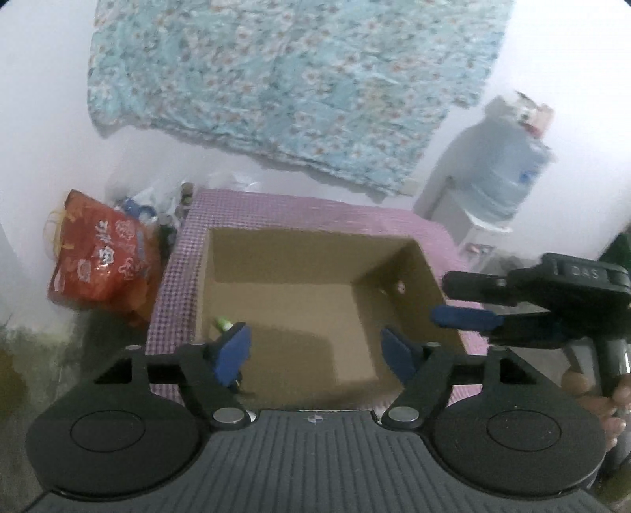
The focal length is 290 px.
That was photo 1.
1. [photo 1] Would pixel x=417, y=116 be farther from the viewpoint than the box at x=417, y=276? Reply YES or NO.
YES.
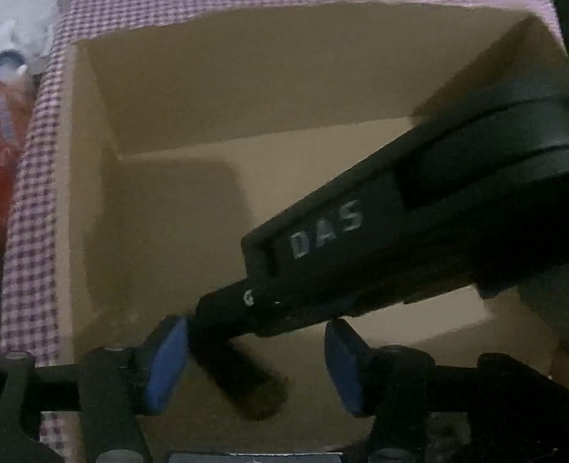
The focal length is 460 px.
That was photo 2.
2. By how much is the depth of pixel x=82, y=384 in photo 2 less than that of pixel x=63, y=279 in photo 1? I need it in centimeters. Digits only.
41.3
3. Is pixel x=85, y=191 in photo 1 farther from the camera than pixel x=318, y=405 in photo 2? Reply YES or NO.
YES.
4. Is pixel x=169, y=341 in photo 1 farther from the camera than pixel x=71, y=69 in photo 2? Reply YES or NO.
YES.
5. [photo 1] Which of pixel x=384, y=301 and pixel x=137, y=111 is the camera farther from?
pixel x=137, y=111
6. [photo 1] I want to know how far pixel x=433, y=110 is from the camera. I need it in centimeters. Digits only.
90.5
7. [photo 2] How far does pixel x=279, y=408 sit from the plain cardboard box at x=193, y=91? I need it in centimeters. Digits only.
19.3
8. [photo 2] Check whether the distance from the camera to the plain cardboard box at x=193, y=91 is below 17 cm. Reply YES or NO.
NO.
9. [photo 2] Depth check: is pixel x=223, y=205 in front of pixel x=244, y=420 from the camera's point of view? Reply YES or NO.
NO.
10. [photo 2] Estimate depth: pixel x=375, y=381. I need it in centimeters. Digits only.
9.7
